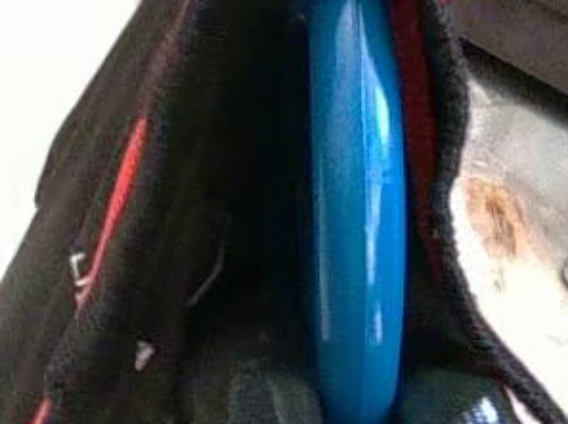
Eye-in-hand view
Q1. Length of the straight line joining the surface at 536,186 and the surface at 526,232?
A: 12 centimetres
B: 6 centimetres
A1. A

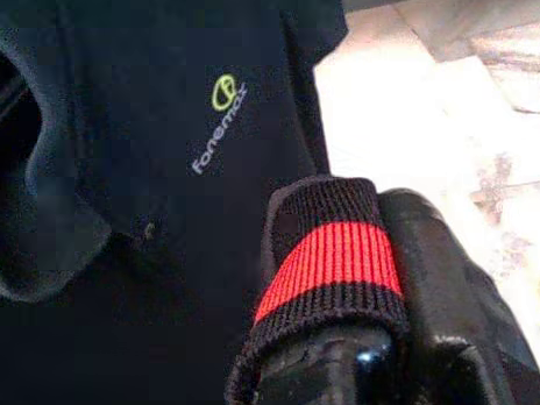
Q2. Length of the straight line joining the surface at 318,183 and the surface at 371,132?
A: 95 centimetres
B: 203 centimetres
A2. A

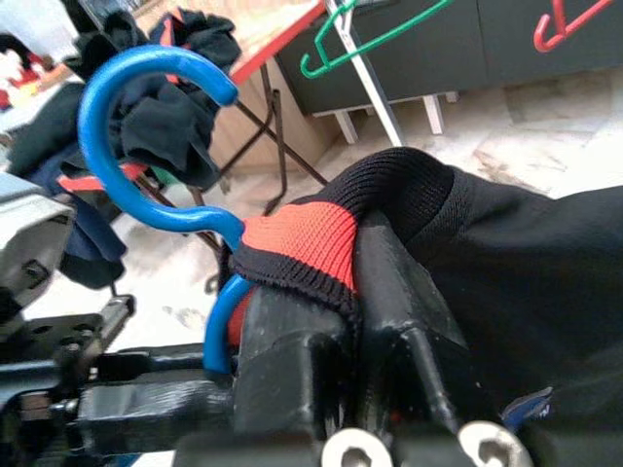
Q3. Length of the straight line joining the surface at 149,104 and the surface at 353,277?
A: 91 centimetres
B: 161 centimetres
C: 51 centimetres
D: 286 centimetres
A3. C

